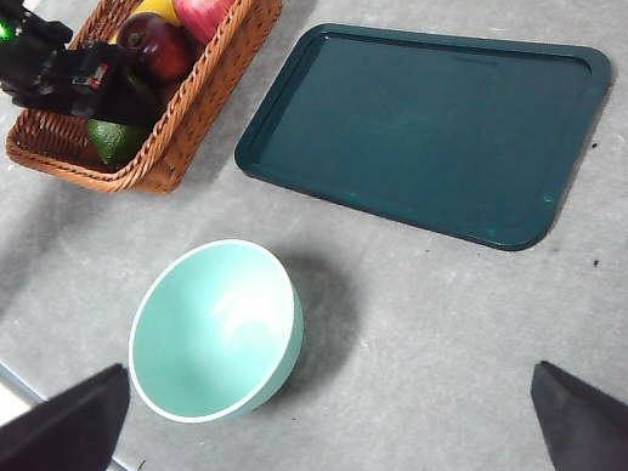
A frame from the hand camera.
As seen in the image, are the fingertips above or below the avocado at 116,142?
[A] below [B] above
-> [A] below
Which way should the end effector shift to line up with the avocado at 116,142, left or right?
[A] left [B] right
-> [A] left
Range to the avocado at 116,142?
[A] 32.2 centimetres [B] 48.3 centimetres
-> [B] 48.3 centimetres
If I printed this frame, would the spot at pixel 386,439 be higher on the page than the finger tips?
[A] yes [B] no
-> [B] no
